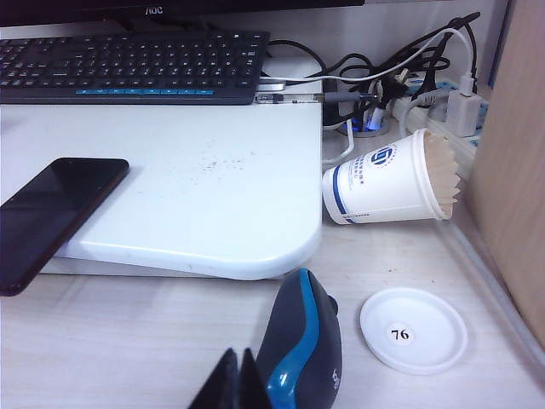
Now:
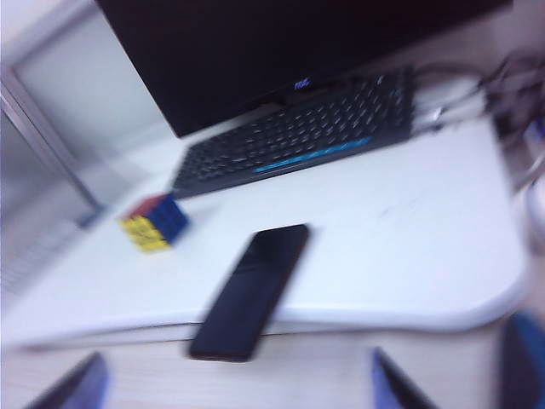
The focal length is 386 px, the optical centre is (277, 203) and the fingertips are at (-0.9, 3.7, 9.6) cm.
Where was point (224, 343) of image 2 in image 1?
out of view
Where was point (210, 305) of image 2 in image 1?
out of view
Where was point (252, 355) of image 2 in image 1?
[23, 292]
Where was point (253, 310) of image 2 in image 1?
[35, 241]
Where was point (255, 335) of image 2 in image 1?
[32, 269]
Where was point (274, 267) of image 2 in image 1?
[75, 199]
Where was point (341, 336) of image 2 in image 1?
[132, 282]
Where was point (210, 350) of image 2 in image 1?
out of view
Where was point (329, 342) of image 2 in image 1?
[119, 288]
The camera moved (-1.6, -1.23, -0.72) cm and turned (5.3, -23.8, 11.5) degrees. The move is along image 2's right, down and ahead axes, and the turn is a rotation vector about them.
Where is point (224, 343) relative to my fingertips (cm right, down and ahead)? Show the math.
In image 1: out of view, so can't triangulate
Estimated depth ≈ 29.6 cm
Right of the camera = (x − centre x) × depth ÷ focal length = (224 − 277) × 29.6 ÷ 386 = -4.1 cm
Down from the camera = (y − centre y) × depth ÷ focal length = (343 − 203) × 29.6 ÷ 386 = 10.7 cm
Offset = (right, down, depth) − fingertips = (-4.1, 10.7, 29.6) − (-0.9, 3.7, 9.6) = (-3.2, 7.0, 20.0) cm
Between the fingers? no
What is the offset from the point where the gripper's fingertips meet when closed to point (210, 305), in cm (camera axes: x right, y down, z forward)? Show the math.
In image 1: out of view, so can't triangulate
Estimated depth ≈ 34.8 cm
Right of the camera = (x − centre x) × depth ÷ focal length = (210 − 277) × 34.8 ÷ 386 = -6.0 cm
Down from the camera = (y − centre y) × depth ÷ focal length = (305 − 203) × 34.8 ÷ 386 = 9.2 cm
Offset = (right, down, depth) − fingertips = (-6.0, 9.2, 34.8) − (-0.9, 3.7, 9.6) = (-5.1, 5.5, 25.2) cm
Between the fingers? no
